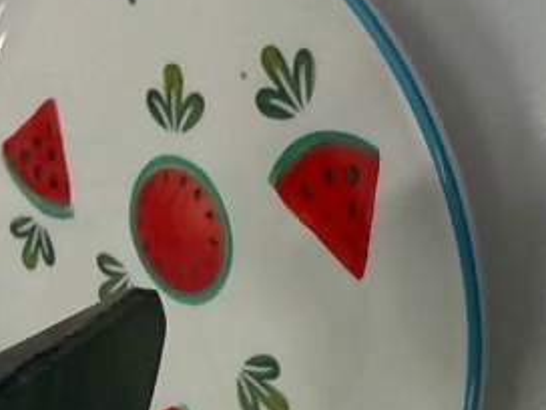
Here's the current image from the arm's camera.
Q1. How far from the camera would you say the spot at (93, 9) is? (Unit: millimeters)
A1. That's 244 mm.

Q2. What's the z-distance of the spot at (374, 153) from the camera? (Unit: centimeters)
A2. I'd say 18.4 cm.

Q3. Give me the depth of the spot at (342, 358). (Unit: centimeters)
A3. Approximately 20.3 cm.

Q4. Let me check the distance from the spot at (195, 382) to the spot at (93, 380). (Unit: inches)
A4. Roughly 4.7 in in a straight line.

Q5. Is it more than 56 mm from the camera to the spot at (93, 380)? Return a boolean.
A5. true

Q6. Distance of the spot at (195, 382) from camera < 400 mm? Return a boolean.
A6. true

